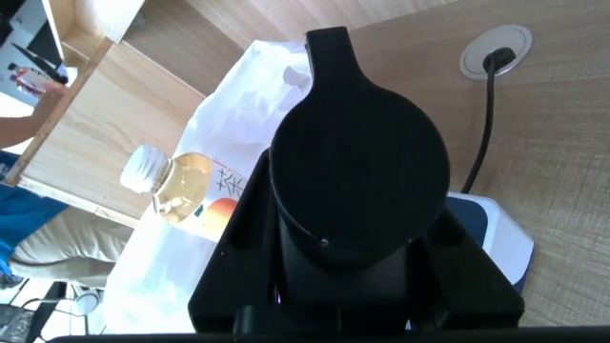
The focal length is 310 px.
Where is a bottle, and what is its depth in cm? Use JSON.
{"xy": [195, 189], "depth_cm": 26.5}
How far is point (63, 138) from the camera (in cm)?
56.5
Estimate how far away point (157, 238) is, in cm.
34.2
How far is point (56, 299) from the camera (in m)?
2.114
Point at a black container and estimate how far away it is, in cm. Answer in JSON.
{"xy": [358, 184], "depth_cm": 5.7}
